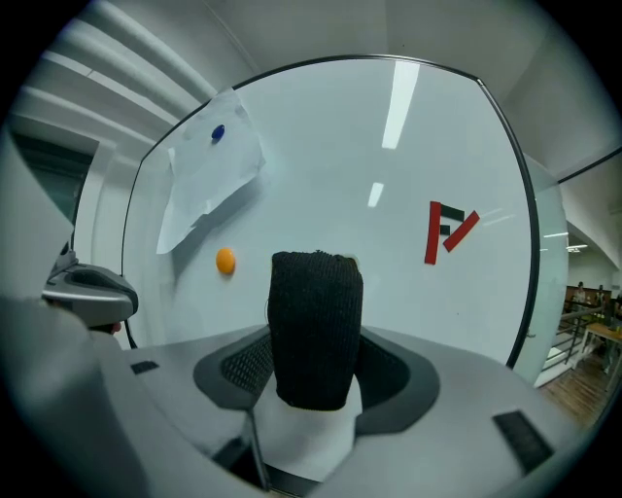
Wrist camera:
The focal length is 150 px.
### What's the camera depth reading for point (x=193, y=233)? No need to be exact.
0.19m

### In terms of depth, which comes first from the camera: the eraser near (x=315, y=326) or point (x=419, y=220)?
the eraser near (x=315, y=326)

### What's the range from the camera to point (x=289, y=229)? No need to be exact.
0.14m

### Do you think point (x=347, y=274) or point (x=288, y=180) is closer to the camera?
point (x=347, y=274)

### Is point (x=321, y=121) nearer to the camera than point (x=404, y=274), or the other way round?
point (x=404, y=274)

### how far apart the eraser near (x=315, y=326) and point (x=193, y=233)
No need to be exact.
0.22m

